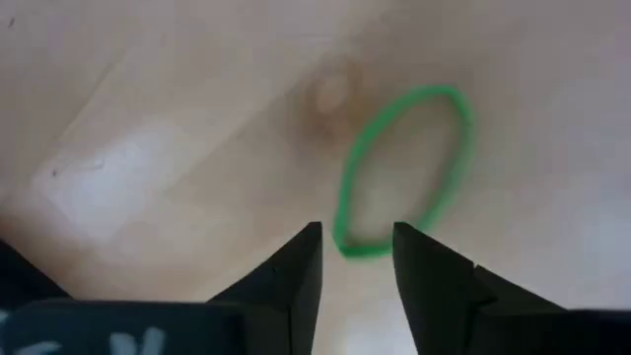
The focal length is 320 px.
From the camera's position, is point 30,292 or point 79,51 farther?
point 30,292

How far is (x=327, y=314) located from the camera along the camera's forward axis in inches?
6.29

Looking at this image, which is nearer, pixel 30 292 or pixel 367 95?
pixel 367 95

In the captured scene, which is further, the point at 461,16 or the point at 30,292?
the point at 30,292

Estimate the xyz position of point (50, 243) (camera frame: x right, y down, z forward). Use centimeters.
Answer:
(-15.0, 3.5, 17.7)

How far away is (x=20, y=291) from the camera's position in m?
0.181

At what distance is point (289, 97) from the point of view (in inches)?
4.46

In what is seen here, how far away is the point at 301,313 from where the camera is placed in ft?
0.222

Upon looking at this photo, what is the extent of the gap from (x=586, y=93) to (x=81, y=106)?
184 mm

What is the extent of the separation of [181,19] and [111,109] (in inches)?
2.01

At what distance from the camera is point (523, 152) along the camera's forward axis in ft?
0.349

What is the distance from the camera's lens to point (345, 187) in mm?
125

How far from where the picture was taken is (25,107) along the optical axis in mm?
138

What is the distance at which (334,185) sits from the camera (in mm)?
126

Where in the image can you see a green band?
[404,173]

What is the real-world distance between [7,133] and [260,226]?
0.126 m

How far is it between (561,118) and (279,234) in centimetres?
11.2

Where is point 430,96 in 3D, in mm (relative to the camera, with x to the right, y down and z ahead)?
(37, -28, 104)
